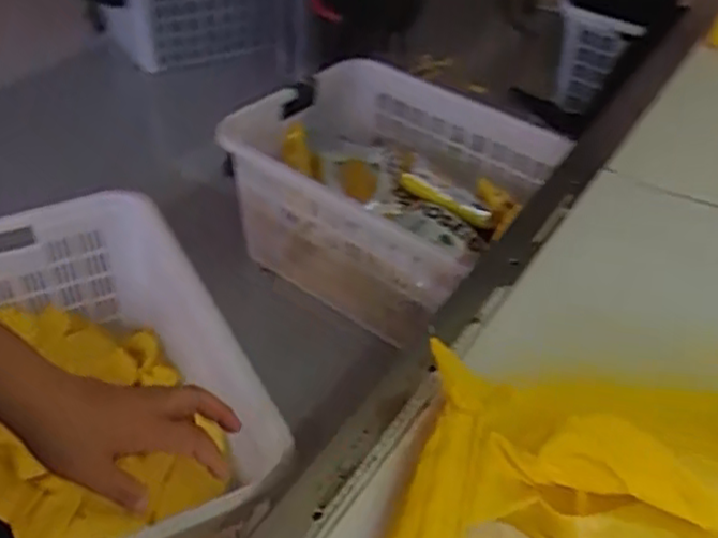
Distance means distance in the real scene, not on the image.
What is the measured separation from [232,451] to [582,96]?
5.671ft

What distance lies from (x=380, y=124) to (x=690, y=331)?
108.8 centimetres

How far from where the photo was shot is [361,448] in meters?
0.62

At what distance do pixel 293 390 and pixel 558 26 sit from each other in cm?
132.7

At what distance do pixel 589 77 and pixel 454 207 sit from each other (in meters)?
0.90

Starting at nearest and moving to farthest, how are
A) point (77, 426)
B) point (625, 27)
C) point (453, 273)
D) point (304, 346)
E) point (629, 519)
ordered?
1. point (77, 426)
2. point (629, 519)
3. point (453, 273)
4. point (304, 346)
5. point (625, 27)

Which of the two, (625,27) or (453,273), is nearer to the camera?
(453,273)

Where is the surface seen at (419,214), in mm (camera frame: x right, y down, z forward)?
(136, -122, 1714)

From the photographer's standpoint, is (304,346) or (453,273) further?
(304,346)

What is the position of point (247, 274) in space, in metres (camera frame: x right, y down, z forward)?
(-0.295, 0.016, 2.007)

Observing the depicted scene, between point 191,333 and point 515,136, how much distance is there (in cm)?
93.7

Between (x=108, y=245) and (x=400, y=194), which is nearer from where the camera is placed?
(x=108, y=245)

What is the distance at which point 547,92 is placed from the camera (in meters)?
2.52

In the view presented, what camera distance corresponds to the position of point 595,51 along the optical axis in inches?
89.22

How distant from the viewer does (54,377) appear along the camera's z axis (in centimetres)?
48.3

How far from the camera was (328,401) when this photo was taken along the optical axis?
6.615ft

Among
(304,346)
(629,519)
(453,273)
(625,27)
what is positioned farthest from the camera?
(625,27)

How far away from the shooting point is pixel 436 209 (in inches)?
68.13

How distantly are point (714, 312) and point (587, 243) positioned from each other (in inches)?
8.00

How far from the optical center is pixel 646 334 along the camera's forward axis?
1198mm

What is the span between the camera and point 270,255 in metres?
1.91

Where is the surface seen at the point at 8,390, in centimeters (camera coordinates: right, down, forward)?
(-22.0, 7.6, 47.7)

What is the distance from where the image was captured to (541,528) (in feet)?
1.83
